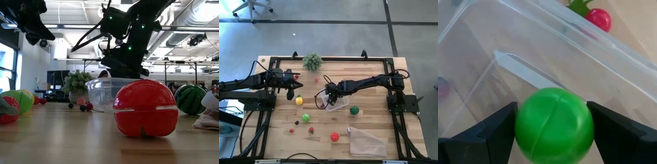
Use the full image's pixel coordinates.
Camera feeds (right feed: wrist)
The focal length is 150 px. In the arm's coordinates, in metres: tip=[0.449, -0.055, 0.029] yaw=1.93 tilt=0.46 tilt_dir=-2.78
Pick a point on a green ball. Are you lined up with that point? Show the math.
Green ball: pixel (554, 125)
Going straight down, the gripper lands at: (552, 107)
Offset right in the image ≈ -0.002 m
Offset up in the image ≈ -0.007 m
Image right, in the arm's axes = (cos(yaw), sin(yaw)) = (cos(1.93), sin(1.93)) = (-0.352, 0.936)
Image up, in the arm's axes = (-sin(yaw), cos(yaw)) = (-0.936, -0.352)
Move = offset right × image right + offset up × image up = -0.002 × (-0.352, 0.936) + (-0.007) × (-0.936, -0.352) = (0.007, 0.001) m
Target = tip + move = (0.449, -0.055) + (0.007, 0.001) = (0.456, -0.054) m
Length of the move = √(0.007² + 0.001²) = 0.007 m
Lined up (within 0.02 m)? 0.007 < 0.02, so yes
